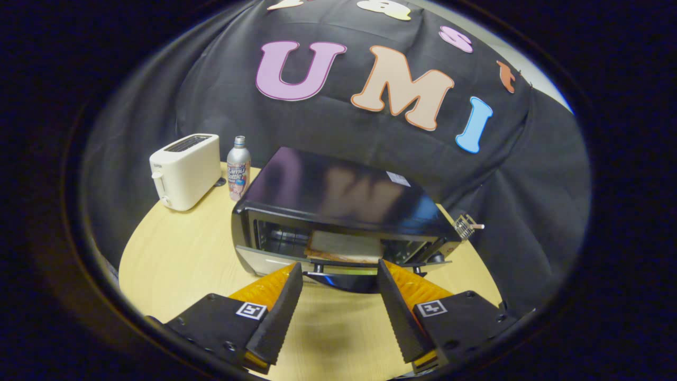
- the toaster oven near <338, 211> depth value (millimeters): 196
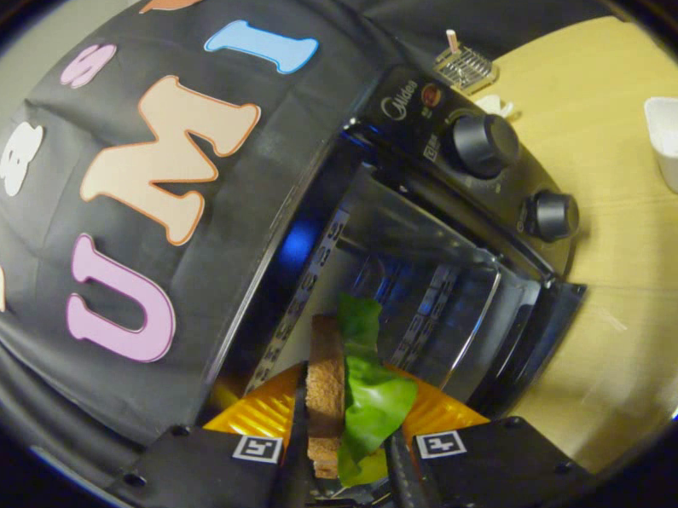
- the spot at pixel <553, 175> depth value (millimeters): 208
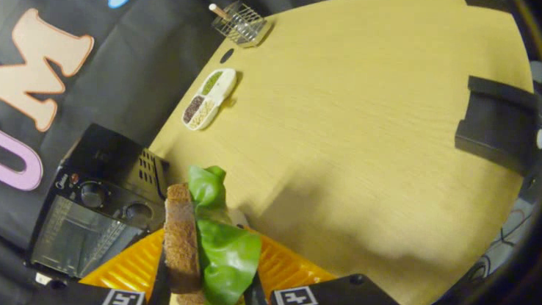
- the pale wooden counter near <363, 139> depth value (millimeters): 195
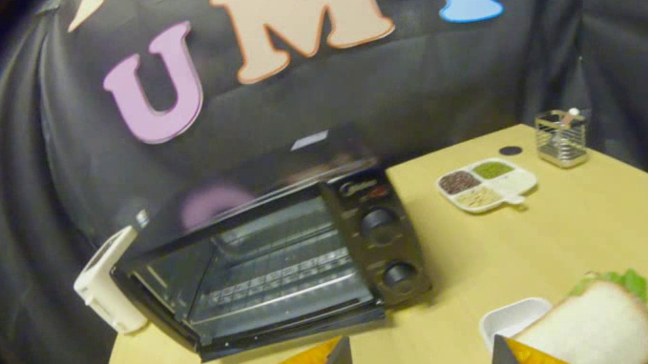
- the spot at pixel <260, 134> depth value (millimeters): 713
